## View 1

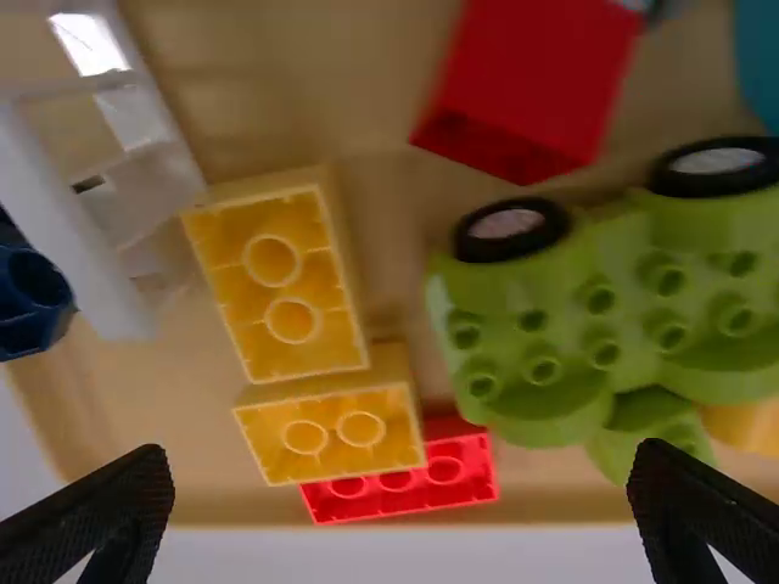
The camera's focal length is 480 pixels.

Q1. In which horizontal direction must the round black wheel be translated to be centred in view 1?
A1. Left

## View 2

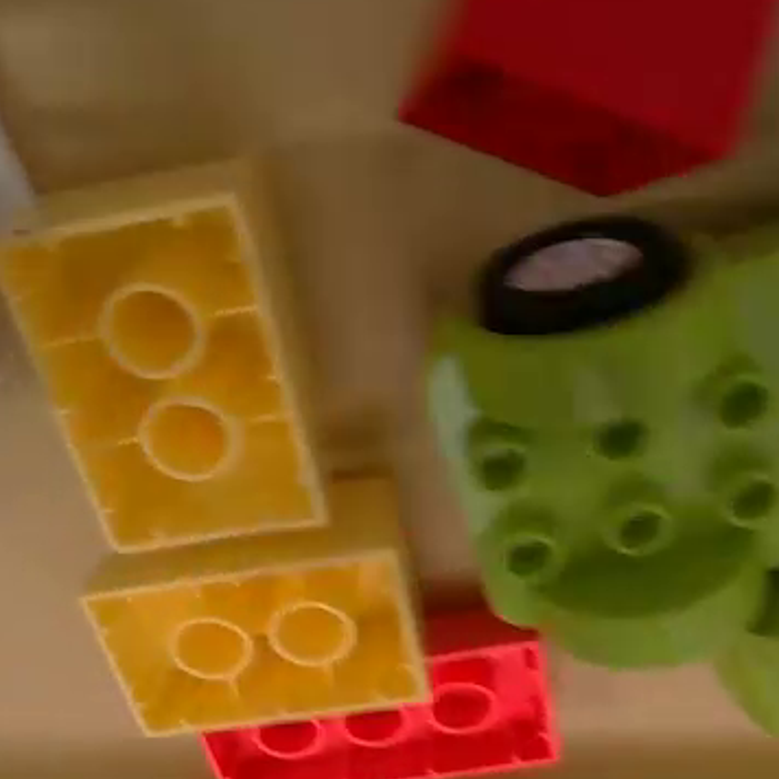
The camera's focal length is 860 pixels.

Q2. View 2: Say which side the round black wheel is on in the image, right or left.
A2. Right

